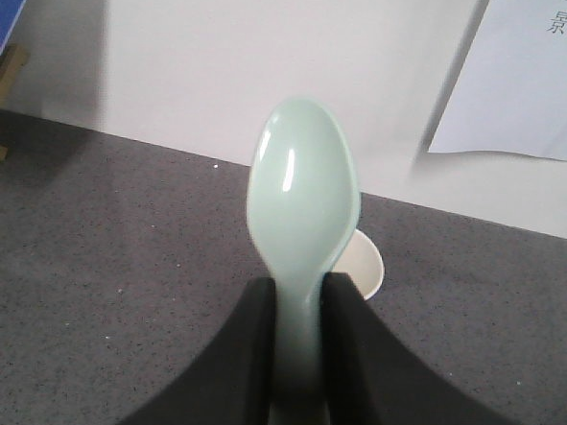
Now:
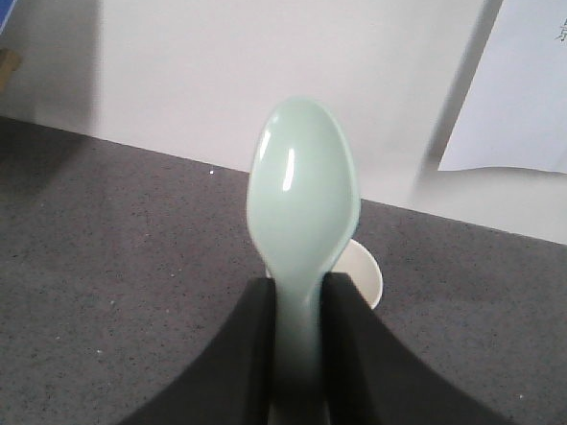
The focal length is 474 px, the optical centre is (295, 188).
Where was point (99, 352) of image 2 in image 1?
[108, 338]
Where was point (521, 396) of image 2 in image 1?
[519, 383]
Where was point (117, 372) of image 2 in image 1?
[125, 357]
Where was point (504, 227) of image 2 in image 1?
[503, 221]
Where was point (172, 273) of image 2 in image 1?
[177, 263]
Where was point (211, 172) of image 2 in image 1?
[215, 166]
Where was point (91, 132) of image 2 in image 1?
[97, 127]
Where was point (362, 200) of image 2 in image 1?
[362, 196]
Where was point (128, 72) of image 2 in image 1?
[134, 67]
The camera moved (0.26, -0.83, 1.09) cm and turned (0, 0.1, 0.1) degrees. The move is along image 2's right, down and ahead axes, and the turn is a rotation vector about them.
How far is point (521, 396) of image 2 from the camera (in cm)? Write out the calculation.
In image 1: (519, 383)
Lens distortion: small
Corrected for the turn = (519, 383) rotated by (0, -0.1, -0.1) degrees = (518, 382)
Shift in y = 382 − 396 = -14 px
Pixels from centre = 382 − 188 = 194 px
Depth = (focal length × move down − pixels from centre × move ahead) ÷ shift = (474 × (-0.83) − 194 × 1.09) ÷ (-14) = (-393.42 − 211.46) ÷ (-14) = -604.88 ÷ (-14) = 43.2 cm
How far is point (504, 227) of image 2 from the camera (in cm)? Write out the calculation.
In image 1: (503, 221)
Lens distortion: small
Corrected for the turn = (503, 221) rotated by (0, -0.1, -0.1) degrees = (502, 221)
Shift in y = 221 − 227 = -6 px, too small to triangulate
Depth by eye ≈ 67.1 cm
